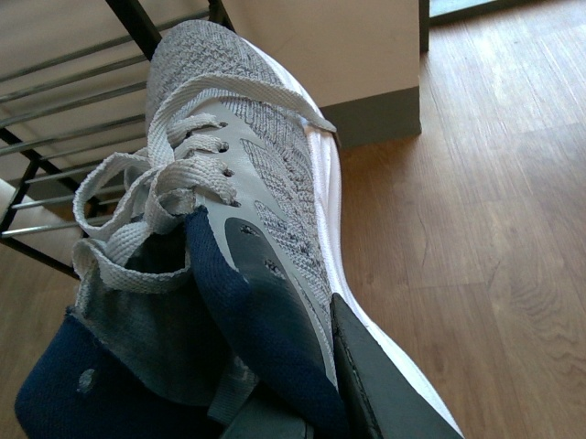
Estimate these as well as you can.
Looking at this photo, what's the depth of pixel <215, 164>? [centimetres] 10.1 centimetres
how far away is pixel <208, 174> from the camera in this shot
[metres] 0.092 metres
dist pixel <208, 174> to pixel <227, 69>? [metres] 0.093 metres
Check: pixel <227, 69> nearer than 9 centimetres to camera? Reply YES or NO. NO
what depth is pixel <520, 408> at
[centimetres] 47.5 centimetres
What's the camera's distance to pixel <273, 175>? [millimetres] 119 millimetres
